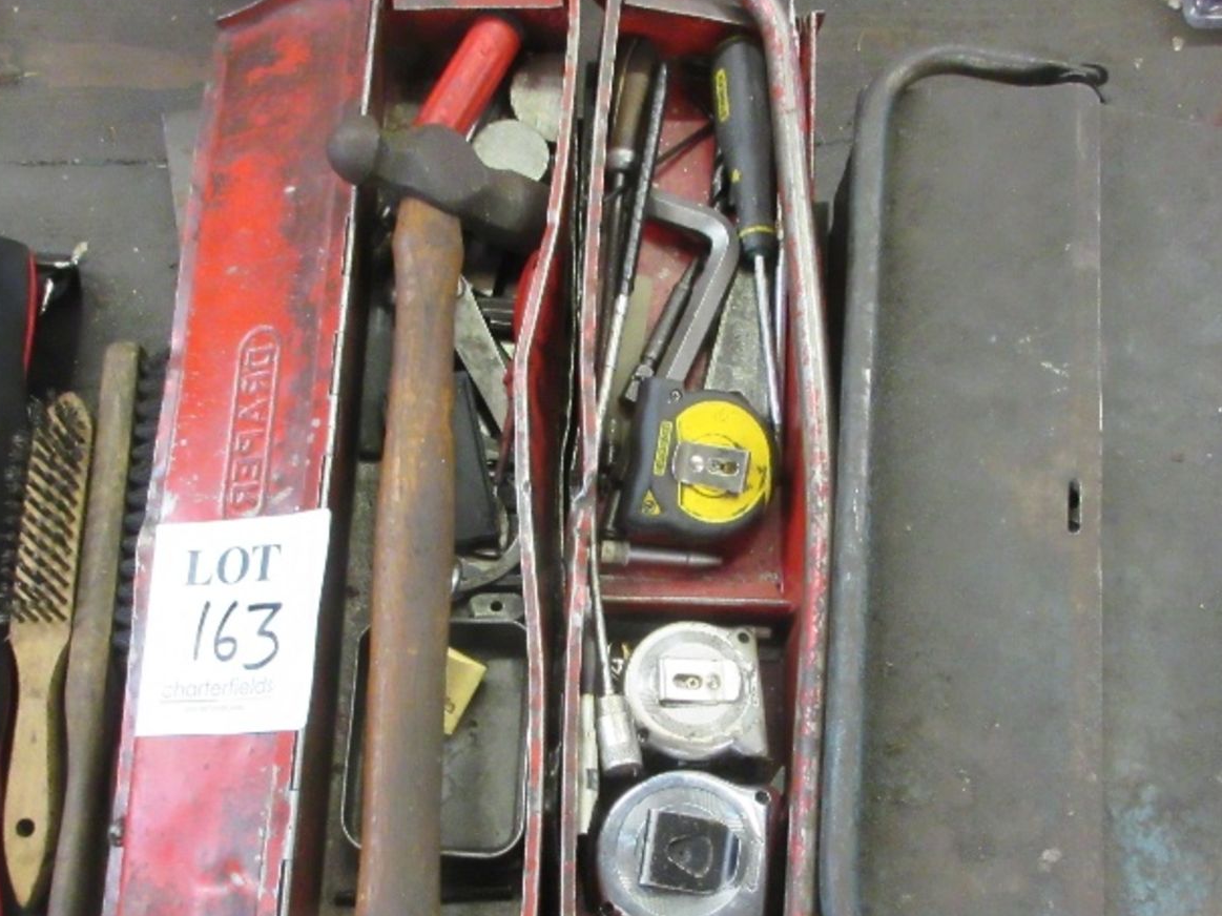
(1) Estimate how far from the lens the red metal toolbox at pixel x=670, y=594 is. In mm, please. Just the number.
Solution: 598
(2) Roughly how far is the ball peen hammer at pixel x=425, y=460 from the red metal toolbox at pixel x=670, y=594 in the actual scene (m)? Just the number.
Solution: 0.113
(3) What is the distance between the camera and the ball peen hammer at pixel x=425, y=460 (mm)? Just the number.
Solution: 547
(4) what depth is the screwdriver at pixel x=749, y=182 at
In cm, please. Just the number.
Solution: 63.2
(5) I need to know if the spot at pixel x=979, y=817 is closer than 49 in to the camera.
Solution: yes
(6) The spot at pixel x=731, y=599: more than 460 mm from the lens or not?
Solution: yes
